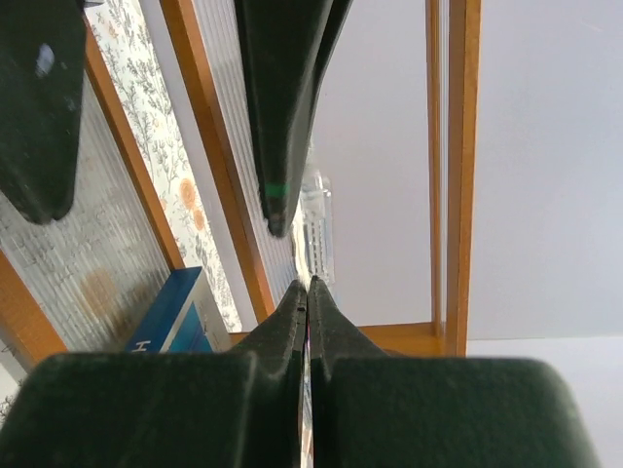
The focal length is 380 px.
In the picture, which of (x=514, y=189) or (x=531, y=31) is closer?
(x=531, y=31)

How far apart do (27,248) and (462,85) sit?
29.2 centimetres

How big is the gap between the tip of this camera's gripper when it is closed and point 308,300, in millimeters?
31

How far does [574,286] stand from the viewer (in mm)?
532

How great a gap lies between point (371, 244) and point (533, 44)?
294 millimetres

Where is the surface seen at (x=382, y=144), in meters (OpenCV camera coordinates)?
(0.086, -0.114, 0.467)

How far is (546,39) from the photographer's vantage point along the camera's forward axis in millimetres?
392

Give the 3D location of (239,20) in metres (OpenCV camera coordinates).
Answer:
(-0.013, -0.039, 0.068)

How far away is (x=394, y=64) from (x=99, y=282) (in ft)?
1.21

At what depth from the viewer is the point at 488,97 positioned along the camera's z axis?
425 millimetres

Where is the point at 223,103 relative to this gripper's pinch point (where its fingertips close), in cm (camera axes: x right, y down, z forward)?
(-4.6, -9.1, 5.4)

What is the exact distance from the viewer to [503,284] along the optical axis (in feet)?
1.76

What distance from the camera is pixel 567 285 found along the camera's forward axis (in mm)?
534

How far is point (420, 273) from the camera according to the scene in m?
0.55

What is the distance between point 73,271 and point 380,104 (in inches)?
13.96

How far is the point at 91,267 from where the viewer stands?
310 mm

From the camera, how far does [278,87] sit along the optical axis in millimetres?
73

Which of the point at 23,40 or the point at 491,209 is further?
the point at 491,209

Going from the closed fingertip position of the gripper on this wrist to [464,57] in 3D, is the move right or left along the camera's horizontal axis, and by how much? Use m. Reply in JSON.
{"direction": "right", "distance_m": 0.081}

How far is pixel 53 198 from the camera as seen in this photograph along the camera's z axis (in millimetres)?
115

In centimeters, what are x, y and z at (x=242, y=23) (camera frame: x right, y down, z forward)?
(-1.2, -3.8, 6.7)

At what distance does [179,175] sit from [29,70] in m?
0.38

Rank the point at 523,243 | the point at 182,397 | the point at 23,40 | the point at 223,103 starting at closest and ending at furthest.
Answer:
1. the point at 182,397
2. the point at 23,40
3. the point at 223,103
4. the point at 523,243

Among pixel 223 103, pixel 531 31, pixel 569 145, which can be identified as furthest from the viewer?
pixel 569 145

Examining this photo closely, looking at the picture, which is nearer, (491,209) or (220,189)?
(220,189)

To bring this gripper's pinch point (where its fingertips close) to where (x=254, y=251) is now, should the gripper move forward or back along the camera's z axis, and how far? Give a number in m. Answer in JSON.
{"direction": "forward", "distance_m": 0.080}

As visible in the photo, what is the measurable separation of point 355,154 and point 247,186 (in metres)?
0.28
